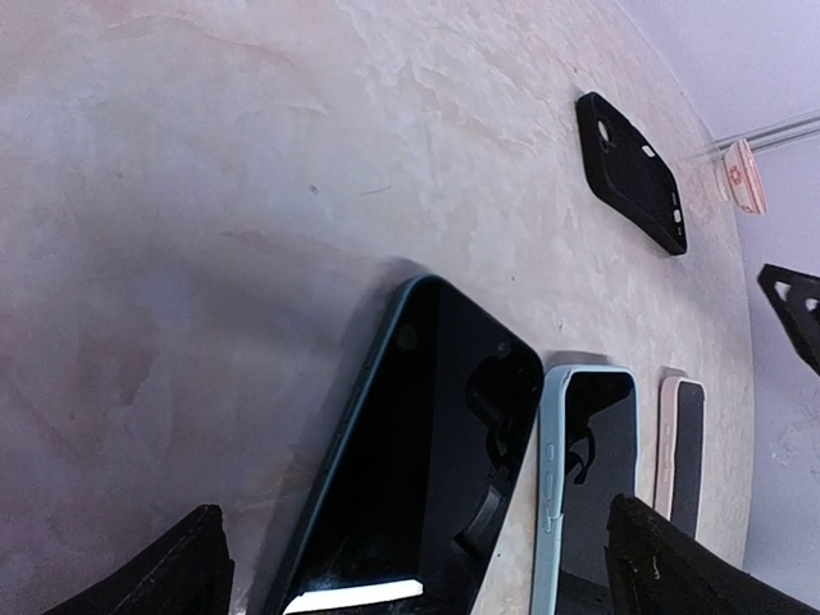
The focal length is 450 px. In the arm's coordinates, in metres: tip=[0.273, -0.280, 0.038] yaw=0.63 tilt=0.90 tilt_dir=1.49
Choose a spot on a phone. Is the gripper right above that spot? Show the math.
Phone: at (402, 518)
Where the gripper would land: (354, 509)
Offset right in the image ≈ 0.016 m
Offset up in the image ≈ -0.005 m
Image right, in the arm's axes = (cos(yaw), sin(yaw)) = (cos(0.63), sin(0.63)) = (0.808, 0.589)
Image up, in the arm's axes = (-sin(yaw), cos(yaw)) = (-0.589, 0.808)
Move = offset right × image right + offset up × image up = 0.016 × (0.808, 0.589) + (-0.005) × (-0.589, 0.808) = (0.016, 0.005) m
New position = tip + move = (0.273, -0.280) + (0.016, 0.005) = (0.289, -0.275) m
Distance to move = √(0.016² + 0.005²) = 0.017 m
Lined up (within 0.02 m)? 0.017 < 0.02, so yes
